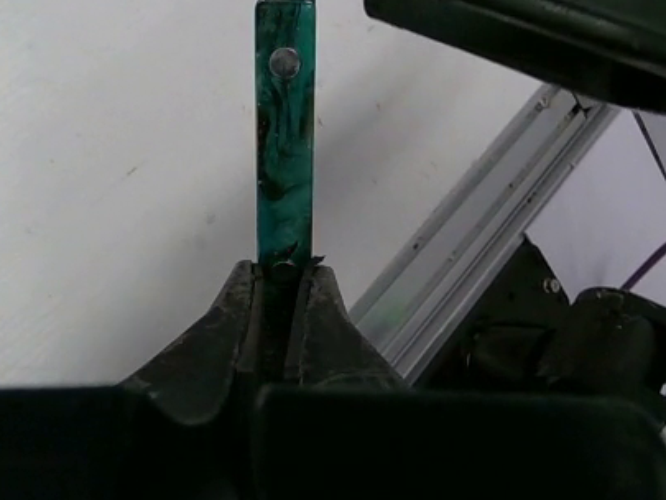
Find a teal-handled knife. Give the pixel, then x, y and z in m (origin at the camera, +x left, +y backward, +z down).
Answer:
(286, 120), at (0.009, -0.127, -0.026)

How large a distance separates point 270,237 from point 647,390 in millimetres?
284

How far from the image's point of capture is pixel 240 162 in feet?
1.253

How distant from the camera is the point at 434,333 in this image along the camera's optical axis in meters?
0.453

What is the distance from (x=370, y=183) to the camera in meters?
0.437

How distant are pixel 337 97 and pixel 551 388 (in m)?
0.221

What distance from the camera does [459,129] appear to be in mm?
486

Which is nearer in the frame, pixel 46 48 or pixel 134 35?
pixel 46 48

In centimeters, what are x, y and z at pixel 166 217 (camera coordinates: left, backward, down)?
(9.2, -35.6, -1.8)

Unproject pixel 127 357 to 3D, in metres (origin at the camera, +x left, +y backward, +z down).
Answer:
(0.109, -0.342, 0.057)

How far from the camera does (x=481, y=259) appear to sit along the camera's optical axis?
491 mm

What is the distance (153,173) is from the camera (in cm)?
35.2

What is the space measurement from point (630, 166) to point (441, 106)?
236 millimetres

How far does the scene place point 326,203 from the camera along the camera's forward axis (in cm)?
41.6

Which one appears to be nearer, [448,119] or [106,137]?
[106,137]

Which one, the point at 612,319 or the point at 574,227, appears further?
the point at 574,227

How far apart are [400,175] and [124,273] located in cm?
20.3

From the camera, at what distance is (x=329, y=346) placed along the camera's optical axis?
0.095 meters
